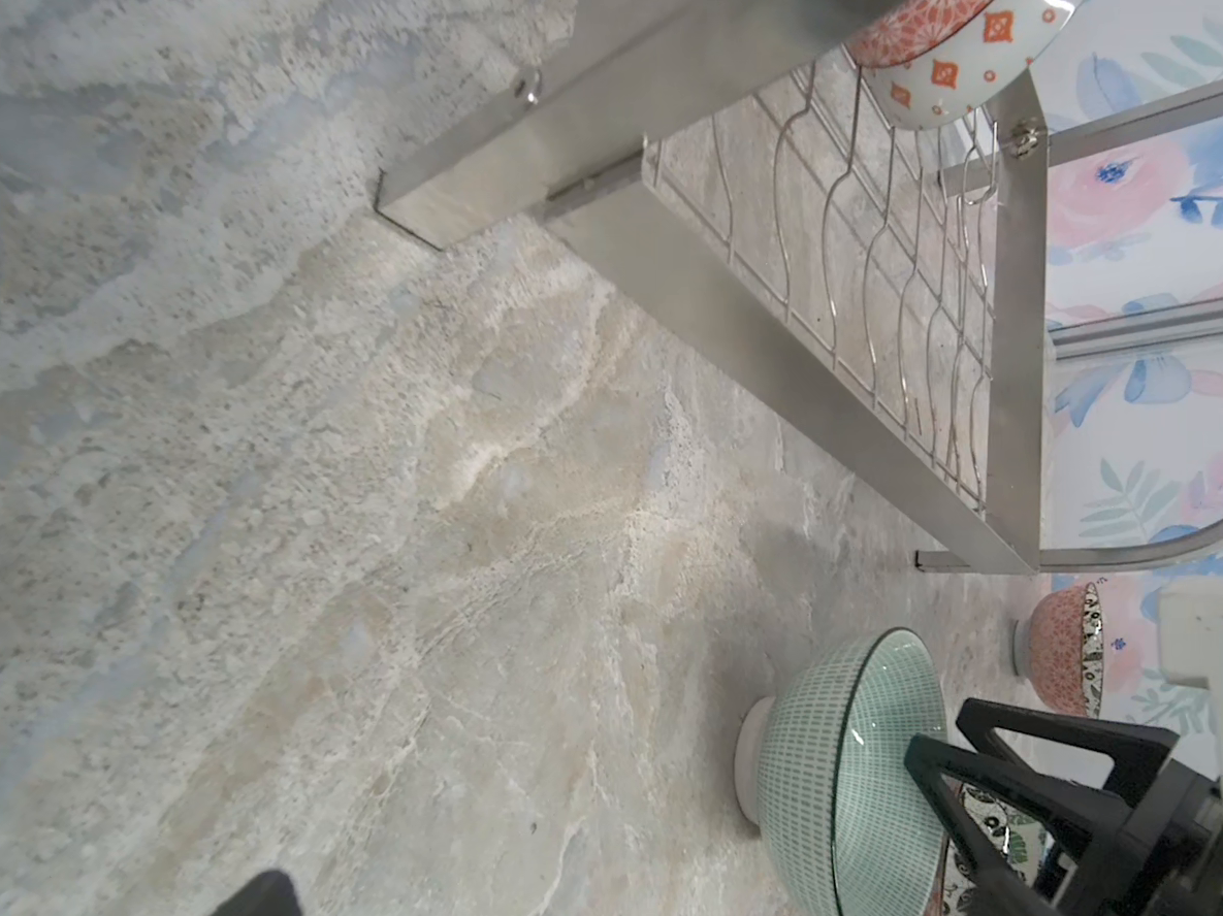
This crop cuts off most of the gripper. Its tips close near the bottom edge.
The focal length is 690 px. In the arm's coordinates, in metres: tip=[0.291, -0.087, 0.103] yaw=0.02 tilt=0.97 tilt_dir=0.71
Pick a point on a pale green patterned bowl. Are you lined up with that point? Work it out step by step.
Pale green patterned bowl: at (874, 835)
Where the gripper would land if it went straight down: (320, 777)
Offset right in the image ≈ 0.219 m
Offset up in the image ≈ -0.060 m
Image right, in the arm's axes = (cos(yaw), sin(yaw)) = (cos(0.02), sin(0.02)) = (1.000, 0.020)
Image up, in the arm's axes = (-sin(yaw), cos(yaw)) = (-0.020, 1.000)
Move = offset right * image right + offset up * image up = 0.219 * (1.000, 0.020) + (-0.060) * (-0.020, 1.000) = (0.220, -0.056) m
New position = tip + move = (0.291, -0.087) + (0.220, -0.056) = (0.511, -0.143) m
Length of the move = sqrt(0.220^2 + (-0.056)^2) = 0.227 m
Lined up (within 0.02 m)? 0.227 >= 0.02, so no
